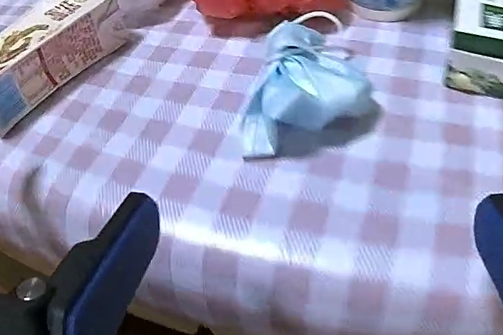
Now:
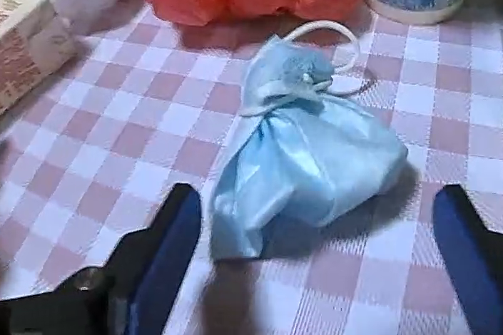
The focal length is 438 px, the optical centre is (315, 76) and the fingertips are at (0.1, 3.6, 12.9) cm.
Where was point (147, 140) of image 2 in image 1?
[192, 92]
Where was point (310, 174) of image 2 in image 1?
[311, 93]
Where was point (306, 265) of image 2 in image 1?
[307, 161]
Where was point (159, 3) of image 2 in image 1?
[200, 1]
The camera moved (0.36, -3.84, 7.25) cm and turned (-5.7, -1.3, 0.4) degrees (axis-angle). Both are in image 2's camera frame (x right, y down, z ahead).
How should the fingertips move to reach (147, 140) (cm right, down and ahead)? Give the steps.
Match in image 1: (192, 92)
Lens distortion: significant, but it mostly cancels in the depth
Corrected for the turn = (192, 92) rotated by (5.7, 1.3, -0.4) degrees = (202, 49)
Parallax in y = 49 - 140 = -91 px
Pixels from centre = 49 - 76 = -27 px
Depth = (focal length * move down - pixels from centre * move ahead) / parallax = (438 * (-3.84) - (-27) * 7.25) / (-91) = (-1681.92 - (-195.75)) / (-91) = -1486.17 / (-91) = 16.3 cm
Right of the camera: about -6.6 cm
Down from the camera: about 2.6 cm
Offset = (right, down, depth) - fingertips = (-6.6, 2.6, 16.3) - (0.1, 3.6, 12.9) = (-6.7, -1.0, 3.4) cm
Is that point where the fingertips would close? no
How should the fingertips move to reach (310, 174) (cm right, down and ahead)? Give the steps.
Match in image 1: (311, 93)
Lens distortion: small
Corrected for the turn = (311, 93) rotated by (5.7, 1.3, -0.4) degrees = (321, 49)
Parallax in y = 49 - 174 = -125 px
Pixels from centre = 49 - 76 = -27 px
Depth = (focal length * move down - pixels from centre * move ahead) / parallax = (438 * (-3.84) - (-27) * 7.25) / (-125) = (-1681.92 - (-195.75)) / (-125) = -1486.17 / (-125) = 11.9 cm
Right of the camera = (x - centre x) * depth / focal length = (310 - 315) * 11.9 / 438 = -0.1 cm
Down from the camera = (y - centre y) * depth / focal length = (174 - 76) * 11.9 / 438 = 2.7 cm
Offset = (right, down, depth) - fingertips = (-0.1, 2.7, 11.9) - (0.1, 3.6, 12.9) = (-0.2, -0.9, -1.0) cm
Is that point where the fingertips would close? maybe
